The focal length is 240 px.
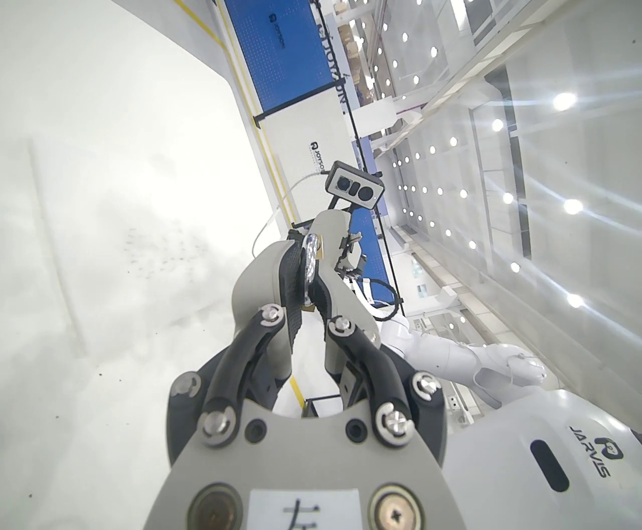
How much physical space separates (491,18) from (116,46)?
30.766 feet

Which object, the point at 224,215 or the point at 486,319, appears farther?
the point at 486,319

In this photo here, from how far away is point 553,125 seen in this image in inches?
206.30

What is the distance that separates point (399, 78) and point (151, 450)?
1062.9cm

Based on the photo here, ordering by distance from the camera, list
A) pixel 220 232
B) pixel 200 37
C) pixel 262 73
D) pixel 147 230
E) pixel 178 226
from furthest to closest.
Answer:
pixel 262 73 > pixel 200 37 > pixel 220 232 > pixel 178 226 > pixel 147 230

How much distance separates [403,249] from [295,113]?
6441 millimetres

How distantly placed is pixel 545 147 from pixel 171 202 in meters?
8.51

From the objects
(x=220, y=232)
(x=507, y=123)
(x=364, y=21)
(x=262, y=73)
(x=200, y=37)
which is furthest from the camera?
(x=364, y=21)

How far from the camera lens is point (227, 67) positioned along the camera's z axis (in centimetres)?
251.7

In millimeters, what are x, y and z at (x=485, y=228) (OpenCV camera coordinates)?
(5334, -1141, 7203)

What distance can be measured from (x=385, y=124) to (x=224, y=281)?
28.823ft

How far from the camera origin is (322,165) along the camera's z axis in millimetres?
3095

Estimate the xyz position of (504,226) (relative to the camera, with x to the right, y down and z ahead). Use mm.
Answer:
(5746, -1182, 6932)

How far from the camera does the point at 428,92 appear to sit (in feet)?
24.04

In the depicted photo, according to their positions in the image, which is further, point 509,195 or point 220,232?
point 509,195

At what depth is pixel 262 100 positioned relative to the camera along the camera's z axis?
2917 mm

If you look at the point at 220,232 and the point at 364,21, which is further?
the point at 364,21

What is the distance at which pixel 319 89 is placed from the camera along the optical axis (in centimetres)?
278.8

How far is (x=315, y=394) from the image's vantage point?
2714 mm

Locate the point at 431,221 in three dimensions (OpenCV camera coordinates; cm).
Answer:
(464.5, -173.9, 925.5)

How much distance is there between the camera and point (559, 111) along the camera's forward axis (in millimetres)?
5005

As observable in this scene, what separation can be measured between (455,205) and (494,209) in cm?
126.3

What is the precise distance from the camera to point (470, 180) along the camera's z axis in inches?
282.72
